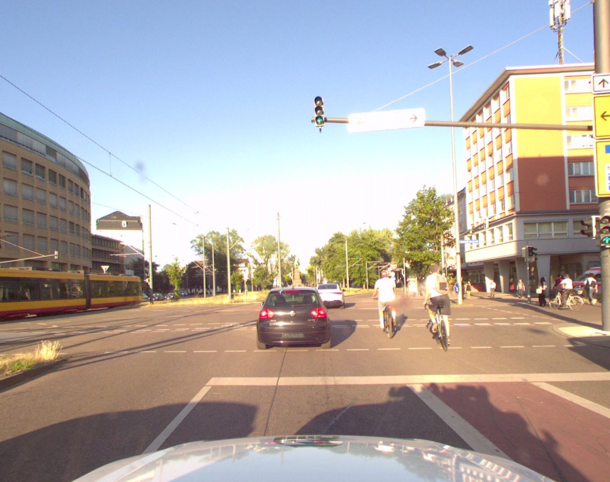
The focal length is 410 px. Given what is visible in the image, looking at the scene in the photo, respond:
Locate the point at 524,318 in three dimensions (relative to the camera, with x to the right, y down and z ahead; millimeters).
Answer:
(8368, 2940, 15370)

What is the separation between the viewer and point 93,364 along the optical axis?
7.63m

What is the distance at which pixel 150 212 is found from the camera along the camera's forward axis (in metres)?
45.9

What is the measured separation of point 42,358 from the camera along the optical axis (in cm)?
799

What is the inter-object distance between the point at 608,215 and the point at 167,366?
4720 cm

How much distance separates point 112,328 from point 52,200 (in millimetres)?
58529

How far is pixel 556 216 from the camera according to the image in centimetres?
4115

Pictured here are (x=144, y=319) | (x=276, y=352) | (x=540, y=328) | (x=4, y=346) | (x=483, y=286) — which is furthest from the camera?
(x=483, y=286)

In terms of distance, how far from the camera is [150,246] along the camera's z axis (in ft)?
149

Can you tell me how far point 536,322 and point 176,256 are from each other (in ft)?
146

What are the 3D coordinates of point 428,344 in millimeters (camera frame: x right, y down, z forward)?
(2978, 2466, 9606)

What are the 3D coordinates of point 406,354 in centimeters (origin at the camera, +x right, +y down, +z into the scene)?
(212, 236, 828)

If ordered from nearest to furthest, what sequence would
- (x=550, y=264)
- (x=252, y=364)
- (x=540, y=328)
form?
(x=252, y=364) → (x=540, y=328) → (x=550, y=264)

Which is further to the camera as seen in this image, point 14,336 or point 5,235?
point 5,235

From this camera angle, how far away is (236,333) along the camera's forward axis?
12364mm

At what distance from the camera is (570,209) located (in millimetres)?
41376

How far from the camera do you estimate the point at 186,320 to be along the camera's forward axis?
18.2 metres

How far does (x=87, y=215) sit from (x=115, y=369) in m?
83.2

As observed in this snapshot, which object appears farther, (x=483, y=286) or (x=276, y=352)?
(x=483, y=286)

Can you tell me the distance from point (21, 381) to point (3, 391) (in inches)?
24.3

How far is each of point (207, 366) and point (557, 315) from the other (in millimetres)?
14483

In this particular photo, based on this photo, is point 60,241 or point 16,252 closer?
point 16,252

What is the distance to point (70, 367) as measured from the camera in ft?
24.1
